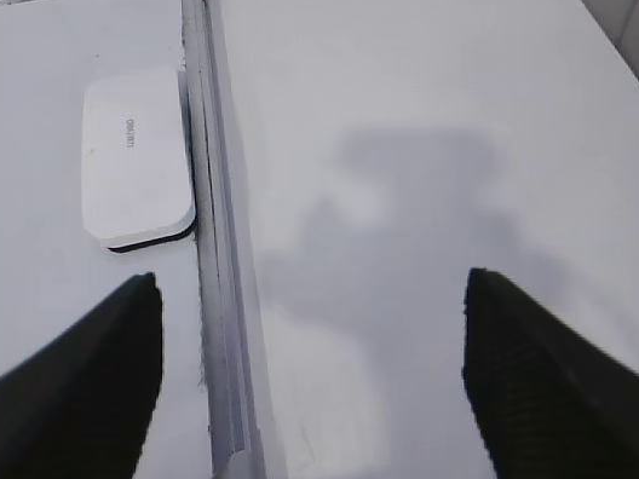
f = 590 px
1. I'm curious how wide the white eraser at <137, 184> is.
6.5 cm
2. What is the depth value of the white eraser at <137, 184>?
35.0 cm
